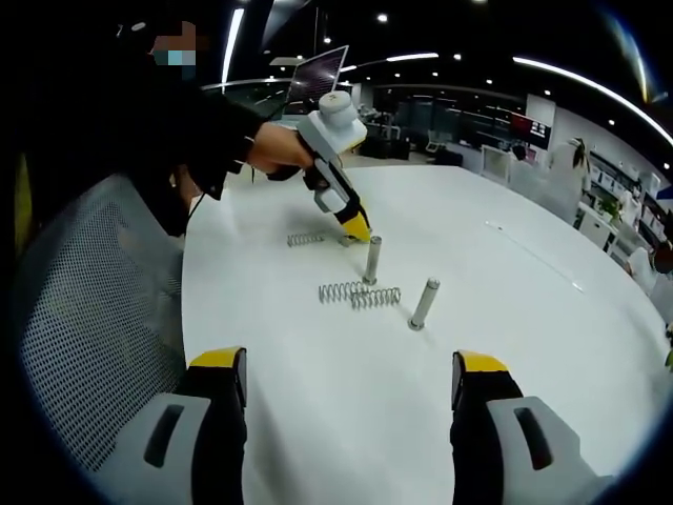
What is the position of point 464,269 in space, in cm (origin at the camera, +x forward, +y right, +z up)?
(28.6, 17.0, -1.8)

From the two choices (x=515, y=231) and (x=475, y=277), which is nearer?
(x=475, y=277)

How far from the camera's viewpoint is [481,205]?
52.9 cm

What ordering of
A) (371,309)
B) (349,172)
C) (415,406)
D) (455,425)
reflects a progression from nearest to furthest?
(455,425)
(415,406)
(371,309)
(349,172)

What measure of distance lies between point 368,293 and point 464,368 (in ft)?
0.55

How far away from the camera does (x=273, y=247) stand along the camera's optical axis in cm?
30.7

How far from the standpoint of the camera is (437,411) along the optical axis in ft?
0.44

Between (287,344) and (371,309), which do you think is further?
(371,309)

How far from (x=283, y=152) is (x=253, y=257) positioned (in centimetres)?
14.3

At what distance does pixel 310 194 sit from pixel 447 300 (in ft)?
1.21

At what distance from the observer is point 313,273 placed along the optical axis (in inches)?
10.47

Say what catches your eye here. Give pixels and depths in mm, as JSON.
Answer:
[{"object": "paired springs", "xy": [358, 296], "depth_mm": 238}, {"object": "pins", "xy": [370, 260], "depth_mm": 237}]

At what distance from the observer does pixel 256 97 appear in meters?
3.90

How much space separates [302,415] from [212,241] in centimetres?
29.1

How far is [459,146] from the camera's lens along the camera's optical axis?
367.0cm

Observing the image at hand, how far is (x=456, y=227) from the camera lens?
1.295 feet

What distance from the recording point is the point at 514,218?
0.49 m

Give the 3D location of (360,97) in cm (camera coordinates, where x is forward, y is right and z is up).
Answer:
(454.6, 37.7, 399.9)
